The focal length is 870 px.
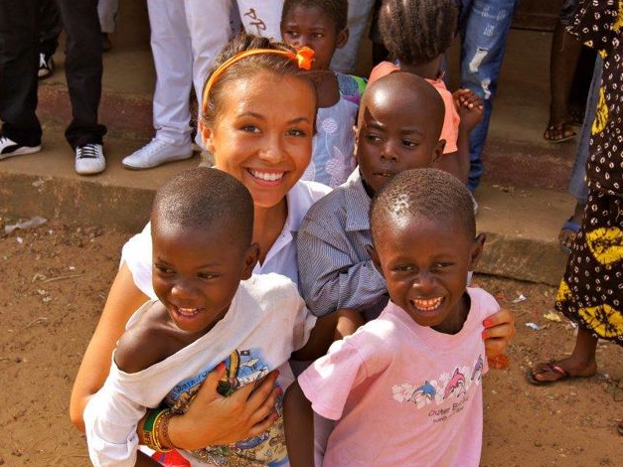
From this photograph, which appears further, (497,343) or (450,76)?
(450,76)

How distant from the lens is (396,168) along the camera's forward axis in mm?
2268

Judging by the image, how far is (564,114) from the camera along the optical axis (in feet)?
15.8

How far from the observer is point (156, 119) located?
4.74 meters

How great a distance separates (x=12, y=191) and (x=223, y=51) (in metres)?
2.80

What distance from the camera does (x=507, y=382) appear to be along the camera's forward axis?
383cm

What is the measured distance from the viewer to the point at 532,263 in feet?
14.4

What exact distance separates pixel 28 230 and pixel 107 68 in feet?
4.21

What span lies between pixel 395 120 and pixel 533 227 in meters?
2.33

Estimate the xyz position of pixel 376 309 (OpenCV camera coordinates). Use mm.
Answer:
(156, 184, 2117)

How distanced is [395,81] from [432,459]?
3.22 ft

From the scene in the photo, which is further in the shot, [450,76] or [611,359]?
[450,76]

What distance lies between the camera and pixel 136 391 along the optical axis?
1.84 m

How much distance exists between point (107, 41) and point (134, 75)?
0.53 m

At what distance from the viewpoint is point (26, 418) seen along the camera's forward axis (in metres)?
3.38

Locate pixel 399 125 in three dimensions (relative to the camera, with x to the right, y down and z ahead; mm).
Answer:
(232, -283, 2299)

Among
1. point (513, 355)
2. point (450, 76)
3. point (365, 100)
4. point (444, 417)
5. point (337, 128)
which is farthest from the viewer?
point (450, 76)

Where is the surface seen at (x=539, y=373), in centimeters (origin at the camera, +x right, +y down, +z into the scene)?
(99, 61, 382)

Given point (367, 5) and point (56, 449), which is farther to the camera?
point (367, 5)

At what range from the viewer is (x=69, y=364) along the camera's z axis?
3705mm

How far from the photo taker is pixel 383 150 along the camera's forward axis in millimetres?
2294

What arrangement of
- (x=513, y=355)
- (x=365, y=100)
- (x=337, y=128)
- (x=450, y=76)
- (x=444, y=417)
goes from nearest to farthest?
(x=444, y=417), (x=365, y=100), (x=337, y=128), (x=513, y=355), (x=450, y=76)

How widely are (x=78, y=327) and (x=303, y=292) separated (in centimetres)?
210
